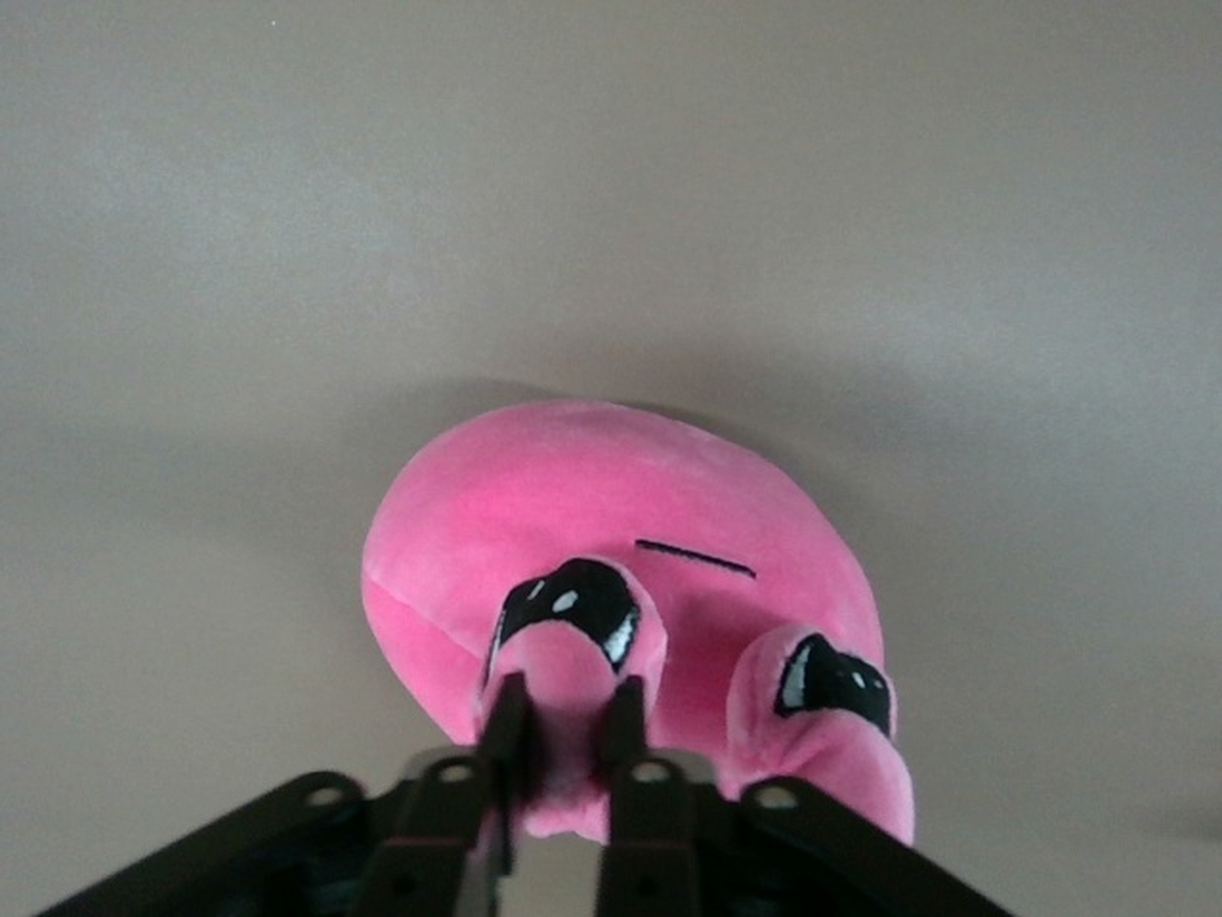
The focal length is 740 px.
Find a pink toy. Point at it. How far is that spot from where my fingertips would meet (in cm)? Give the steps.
Where the fingertips would meet: at (570, 746), depth ≈ 16.4 cm
Pink toy: at (718, 591), depth ≈ 21.2 cm
Forward = object depth − fingertip depth = 21.2 − 16.4 = 4.8 cm
Right of the fingertips ≈ 3.9 cm
Down from the fingertips ≈ -2.7 cm
Straight-line distance = √(forward² + right² + down²) = √(4.8² + 3.9² + (-2.7)²) = 6.7 cm
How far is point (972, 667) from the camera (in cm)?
36.6
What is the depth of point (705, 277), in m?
0.315
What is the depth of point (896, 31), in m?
0.299
